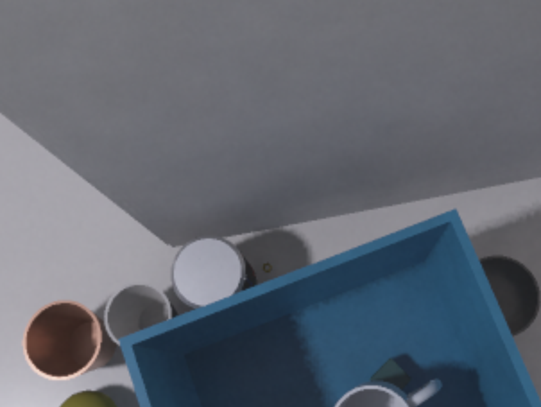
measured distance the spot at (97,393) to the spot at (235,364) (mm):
145
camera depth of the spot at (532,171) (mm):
831
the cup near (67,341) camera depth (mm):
867
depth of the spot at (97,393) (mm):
818
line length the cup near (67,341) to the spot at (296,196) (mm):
312
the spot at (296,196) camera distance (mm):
758
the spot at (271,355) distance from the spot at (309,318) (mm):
57
